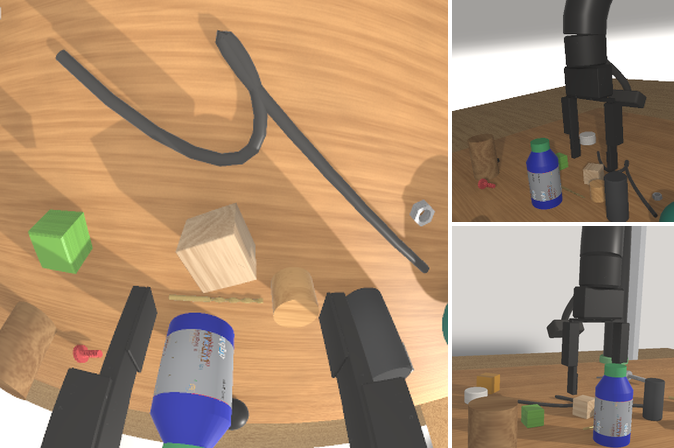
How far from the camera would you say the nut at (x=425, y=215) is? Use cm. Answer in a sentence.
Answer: The range from the camera to the nut at (x=425, y=215) is 13.2 cm.
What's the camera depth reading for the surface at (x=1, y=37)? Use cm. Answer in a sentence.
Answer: In this image, the depth of the surface at (x=1, y=37) is roughly 9.4 cm.
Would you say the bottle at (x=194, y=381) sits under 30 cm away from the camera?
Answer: Yes
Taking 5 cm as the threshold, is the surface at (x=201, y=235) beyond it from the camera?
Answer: Yes
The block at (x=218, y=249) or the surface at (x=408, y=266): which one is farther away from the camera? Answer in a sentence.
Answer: Between the block at (x=218, y=249) and the surface at (x=408, y=266), the one lying at greater depth is the surface at (x=408, y=266).
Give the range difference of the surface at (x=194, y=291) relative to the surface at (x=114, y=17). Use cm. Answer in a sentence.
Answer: Relative to the surface at (x=114, y=17), the surface at (x=194, y=291) is further back by 8.6 cm.
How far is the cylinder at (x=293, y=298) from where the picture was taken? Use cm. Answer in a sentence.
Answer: Measured from the camera, the cylinder at (x=293, y=298) is 14.1 cm away.
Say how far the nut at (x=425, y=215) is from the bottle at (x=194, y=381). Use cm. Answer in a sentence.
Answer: The vector from the nut at (x=425, y=215) to the bottle at (x=194, y=381) has a length of 16.9 cm.
